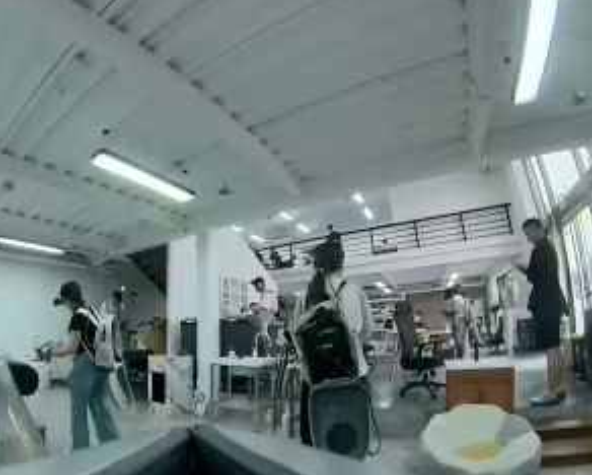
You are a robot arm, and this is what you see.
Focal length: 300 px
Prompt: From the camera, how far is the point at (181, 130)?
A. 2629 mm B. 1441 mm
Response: A

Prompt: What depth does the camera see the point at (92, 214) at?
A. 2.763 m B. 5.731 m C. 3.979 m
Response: C

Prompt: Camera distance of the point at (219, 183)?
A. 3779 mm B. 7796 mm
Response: A

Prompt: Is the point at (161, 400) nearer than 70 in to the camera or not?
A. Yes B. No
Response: B

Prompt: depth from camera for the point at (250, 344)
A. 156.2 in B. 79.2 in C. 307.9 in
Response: A

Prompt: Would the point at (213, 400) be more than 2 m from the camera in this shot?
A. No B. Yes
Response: B

